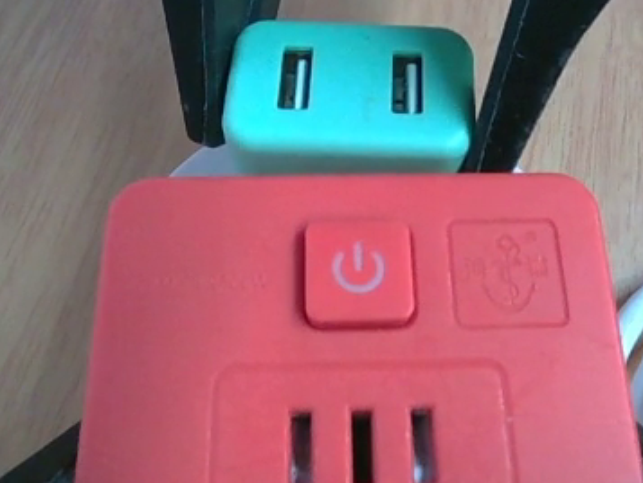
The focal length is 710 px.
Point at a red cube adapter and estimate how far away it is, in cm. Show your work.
Pixel: (357, 433)
Edge pixels: (85, 410), (631, 410)
Apparent size = 631 - 85 = 546 px
True size ~ 5.8 cm
Distance from the camera = focal length * true size / apparent size = 710 * 5.8 / 546 = 7.5 cm
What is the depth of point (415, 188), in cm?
8.5
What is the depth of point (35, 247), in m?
0.175
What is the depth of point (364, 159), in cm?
10.9
